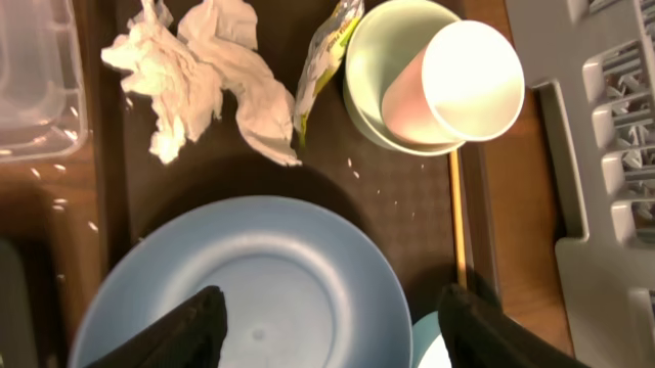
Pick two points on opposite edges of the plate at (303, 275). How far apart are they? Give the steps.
True size ≈ 18.3 cm
Edges: (104, 282), (398, 282)
Size in the image = 398 − 104 = 294 px
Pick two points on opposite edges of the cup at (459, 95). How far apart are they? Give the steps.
True size ≈ 7.2 cm
Edges: (416, 54), (500, 134)
Size in the image = √((500 − 416)² + (134 − 54)²) = 116 px
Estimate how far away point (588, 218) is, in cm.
28.6
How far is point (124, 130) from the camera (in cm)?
23.3
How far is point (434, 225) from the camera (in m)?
0.287
